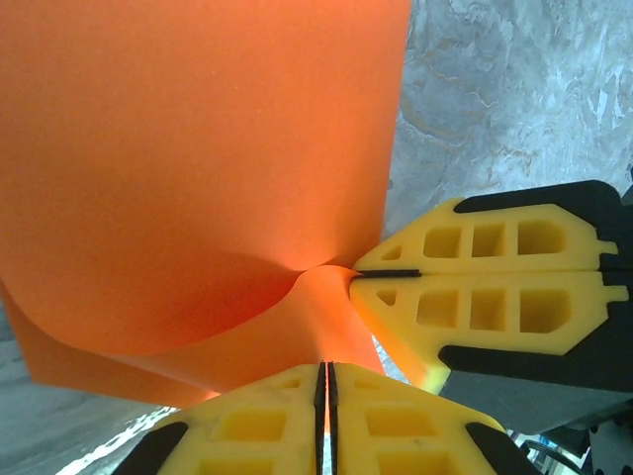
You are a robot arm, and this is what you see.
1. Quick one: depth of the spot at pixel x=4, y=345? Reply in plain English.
The spot at pixel x=4, y=345 has a depth from the camera of 61 millimetres.
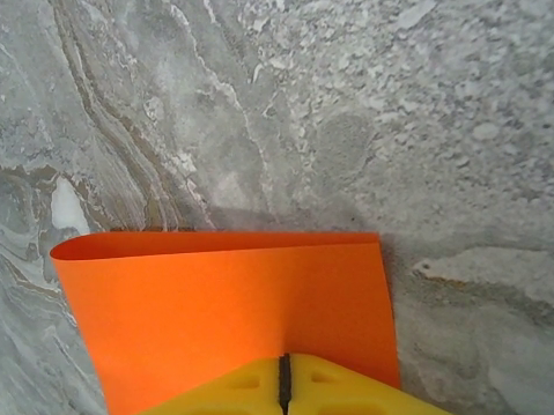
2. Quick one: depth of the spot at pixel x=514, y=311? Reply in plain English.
The spot at pixel x=514, y=311 has a depth from the camera of 67 millimetres.
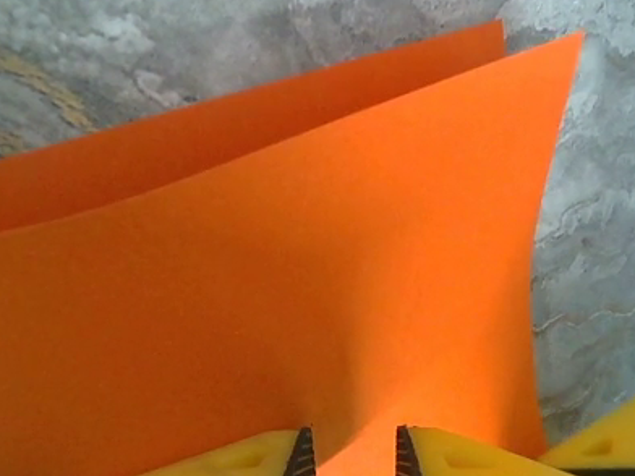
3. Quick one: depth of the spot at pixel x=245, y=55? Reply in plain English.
The spot at pixel x=245, y=55 has a depth from the camera of 77 millimetres.
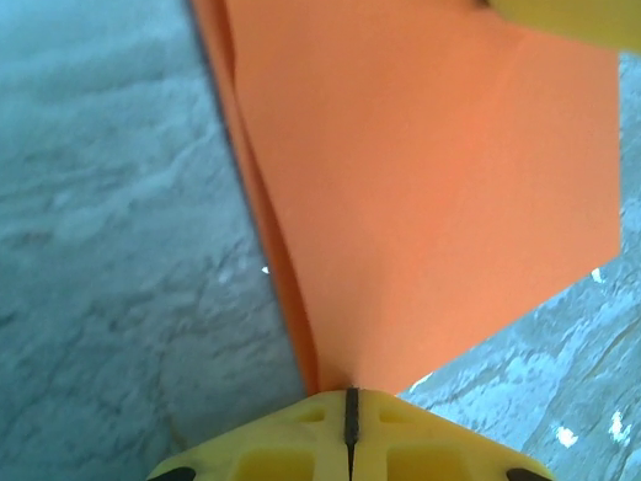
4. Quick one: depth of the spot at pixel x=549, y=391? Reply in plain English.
The spot at pixel x=549, y=391 has a depth from the camera of 127 millimetres.
